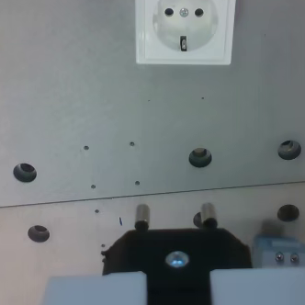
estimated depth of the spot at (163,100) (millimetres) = 415
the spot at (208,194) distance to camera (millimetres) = 455
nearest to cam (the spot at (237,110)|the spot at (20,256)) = spot at (237,110)
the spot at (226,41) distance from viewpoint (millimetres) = 343
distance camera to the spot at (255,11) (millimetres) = 382
